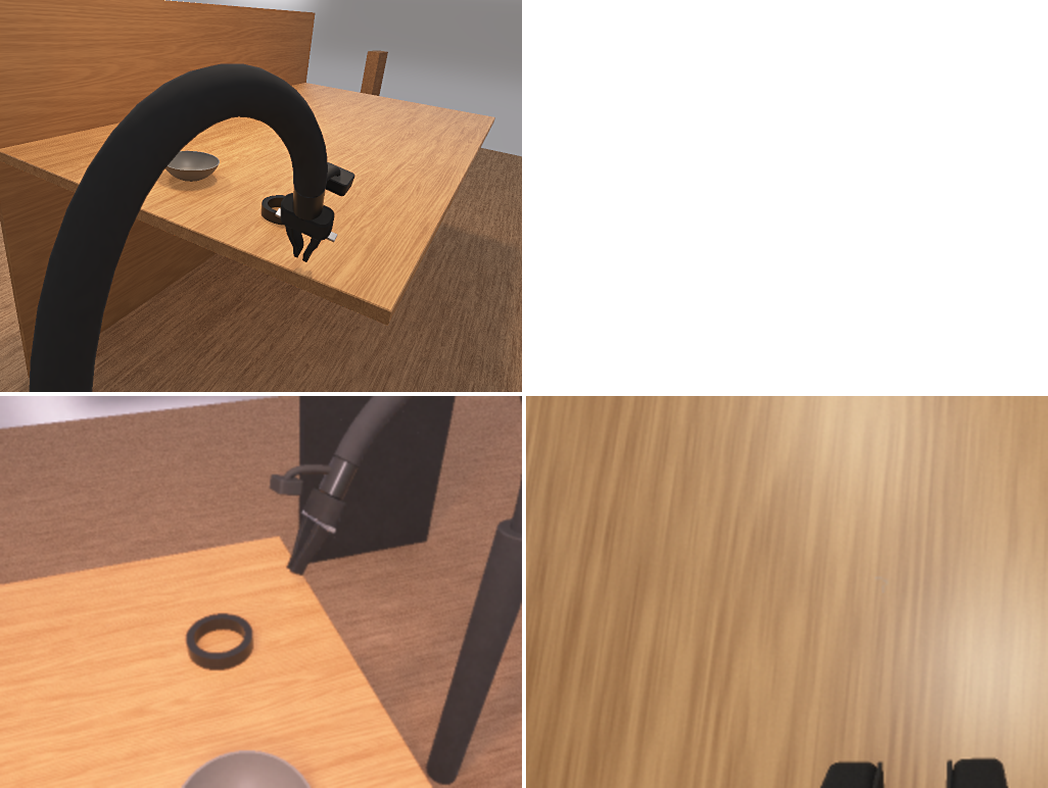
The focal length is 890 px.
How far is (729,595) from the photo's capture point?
7.18 inches

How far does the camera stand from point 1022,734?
0.155 m

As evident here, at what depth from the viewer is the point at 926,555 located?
17.0cm

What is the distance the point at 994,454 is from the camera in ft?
0.556

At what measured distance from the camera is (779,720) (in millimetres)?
172

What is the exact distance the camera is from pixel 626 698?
0.185 m
